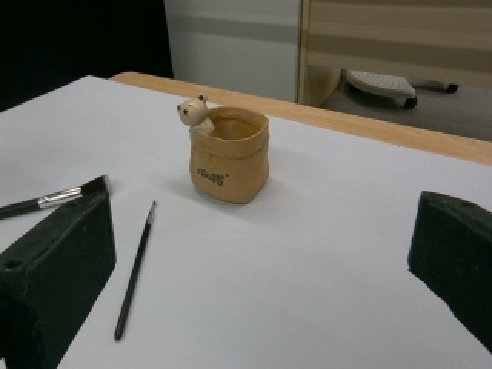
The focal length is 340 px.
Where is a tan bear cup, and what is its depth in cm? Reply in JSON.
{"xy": [228, 162], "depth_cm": 31.2}
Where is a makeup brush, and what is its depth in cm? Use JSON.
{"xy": [97, 185], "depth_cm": 36.7}
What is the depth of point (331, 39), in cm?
142.3
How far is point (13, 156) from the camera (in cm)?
45.4
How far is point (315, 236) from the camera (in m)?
0.30
